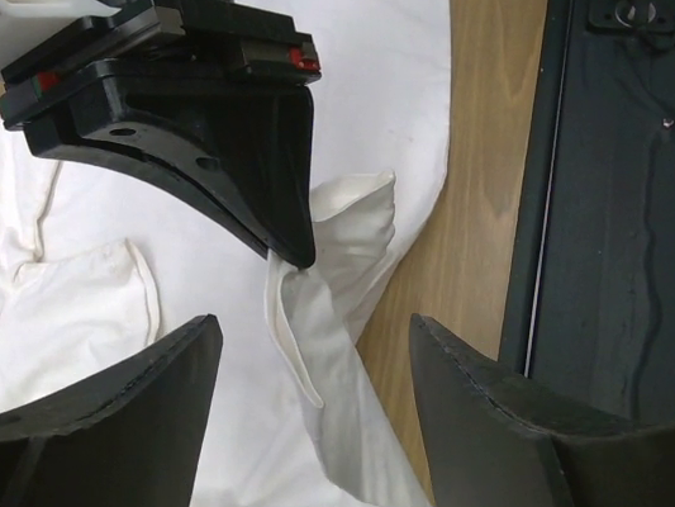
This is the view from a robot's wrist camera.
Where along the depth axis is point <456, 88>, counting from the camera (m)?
0.42

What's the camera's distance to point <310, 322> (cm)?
22

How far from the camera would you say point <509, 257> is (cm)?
37

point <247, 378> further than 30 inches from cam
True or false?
False

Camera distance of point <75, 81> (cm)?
14

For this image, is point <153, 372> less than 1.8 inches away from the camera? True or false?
False

